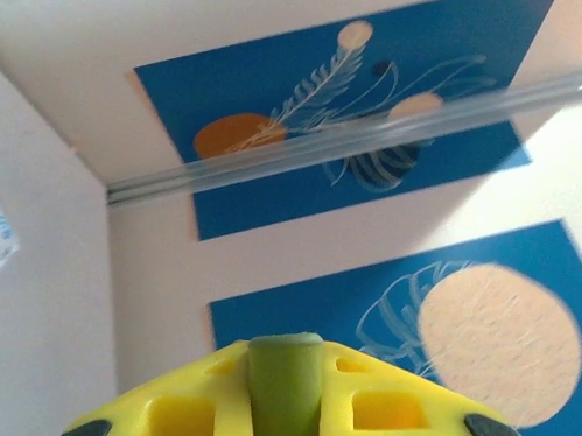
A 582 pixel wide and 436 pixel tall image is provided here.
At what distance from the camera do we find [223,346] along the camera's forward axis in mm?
735

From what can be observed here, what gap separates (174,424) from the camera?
74 mm

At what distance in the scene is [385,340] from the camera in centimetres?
73.2

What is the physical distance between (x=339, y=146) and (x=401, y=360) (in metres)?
0.390

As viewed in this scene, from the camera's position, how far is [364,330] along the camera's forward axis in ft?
2.426

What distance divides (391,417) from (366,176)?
0.792 metres

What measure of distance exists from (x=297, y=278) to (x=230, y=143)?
26.3 centimetres

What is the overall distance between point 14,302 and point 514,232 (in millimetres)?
744

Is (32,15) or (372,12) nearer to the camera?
(32,15)

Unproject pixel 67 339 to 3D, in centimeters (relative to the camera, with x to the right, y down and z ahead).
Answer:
(-25.7, 14.0, 52.4)

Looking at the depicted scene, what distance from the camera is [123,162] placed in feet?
2.553

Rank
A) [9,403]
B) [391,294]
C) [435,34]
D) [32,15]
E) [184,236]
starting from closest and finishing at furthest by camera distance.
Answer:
[9,403] → [32,15] → [435,34] → [391,294] → [184,236]

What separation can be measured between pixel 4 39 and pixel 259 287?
50.2 centimetres

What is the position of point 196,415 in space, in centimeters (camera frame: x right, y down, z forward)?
(-1.5, 3.1, 7.2)

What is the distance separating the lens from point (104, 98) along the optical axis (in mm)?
632

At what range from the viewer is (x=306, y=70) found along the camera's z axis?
68.7 centimetres

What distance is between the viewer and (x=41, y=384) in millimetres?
453

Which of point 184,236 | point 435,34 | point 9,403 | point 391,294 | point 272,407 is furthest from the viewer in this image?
point 184,236

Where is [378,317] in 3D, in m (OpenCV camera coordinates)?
(0.140, 0.159, 0.746)

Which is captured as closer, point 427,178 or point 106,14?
point 106,14

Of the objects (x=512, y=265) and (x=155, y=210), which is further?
(x=155, y=210)

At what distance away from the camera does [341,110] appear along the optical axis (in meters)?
0.802

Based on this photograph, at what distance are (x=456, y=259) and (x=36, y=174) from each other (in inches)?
25.28
